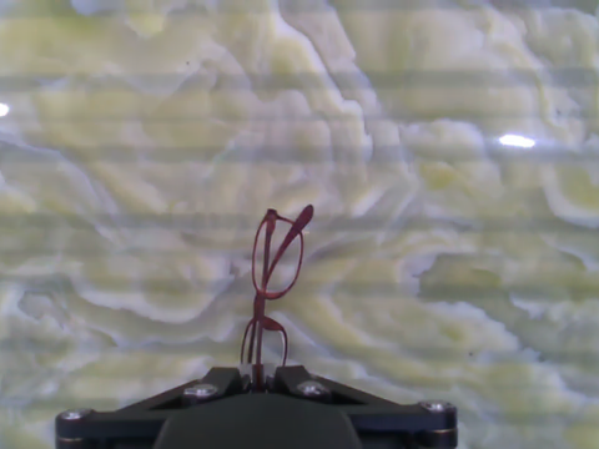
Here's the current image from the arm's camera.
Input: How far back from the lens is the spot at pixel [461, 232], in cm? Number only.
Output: 32.6
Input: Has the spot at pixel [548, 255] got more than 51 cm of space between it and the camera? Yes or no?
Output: no
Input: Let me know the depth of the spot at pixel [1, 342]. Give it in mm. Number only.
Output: 346
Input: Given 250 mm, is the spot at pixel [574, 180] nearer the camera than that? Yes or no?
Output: no
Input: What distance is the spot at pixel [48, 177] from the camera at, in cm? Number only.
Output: 32.3
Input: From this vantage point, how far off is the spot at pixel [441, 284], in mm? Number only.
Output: 333
